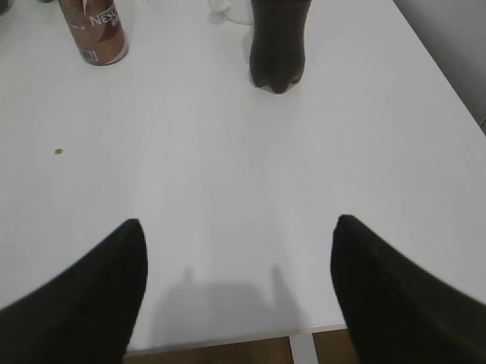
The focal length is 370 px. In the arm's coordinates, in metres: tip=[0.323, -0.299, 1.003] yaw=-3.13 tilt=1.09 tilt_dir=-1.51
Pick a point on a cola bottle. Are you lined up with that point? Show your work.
Cola bottle: at (277, 56)
Going straight down, the gripper lands at: (259, 360)
Offset right in the picture ≈ 0.032 m
Offset up in the picture ≈ 0.265 m
Picture right, in the arm's axes = (cos(yaw), sin(yaw)) = (cos(-3.13), sin(-3.13)) = (-1.000, -0.012)
Picture up, in the arm's axes = (-sin(yaw), cos(yaw)) = (0.012, -1.000)
Move = offset right × picture right + offset up × picture up = 0.032 × (-1.000, -0.012) + 0.265 × (0.012, -1.000) = (-0.029, -0.265) m
Goal = tip + move = (0.323, -0.299) + (-0.029, -0.265) = (0.294, -0.564) m
Distance to move = √((-0.029)² + (-0.265)²) = 0.267 m
Lined up (within 0.02 m)? 0.267 ≥ 0.02, so no
